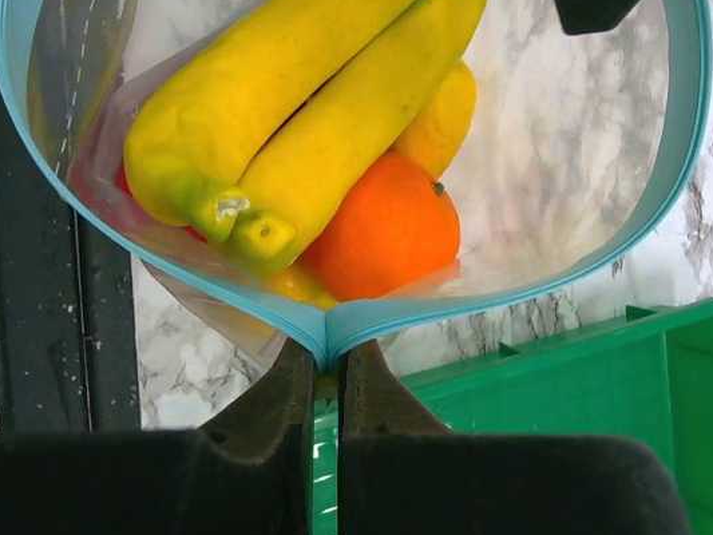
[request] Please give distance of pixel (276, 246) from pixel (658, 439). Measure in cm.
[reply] 46.4
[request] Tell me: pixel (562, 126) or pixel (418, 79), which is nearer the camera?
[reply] pixel (418, 79)
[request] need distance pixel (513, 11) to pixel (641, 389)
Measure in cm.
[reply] 33.6
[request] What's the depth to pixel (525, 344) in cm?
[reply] 41.0
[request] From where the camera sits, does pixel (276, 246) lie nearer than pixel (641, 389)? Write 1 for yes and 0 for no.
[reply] 1
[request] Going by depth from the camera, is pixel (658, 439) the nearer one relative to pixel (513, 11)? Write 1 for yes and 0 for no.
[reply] 0
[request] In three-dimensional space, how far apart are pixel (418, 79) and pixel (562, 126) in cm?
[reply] 26.1
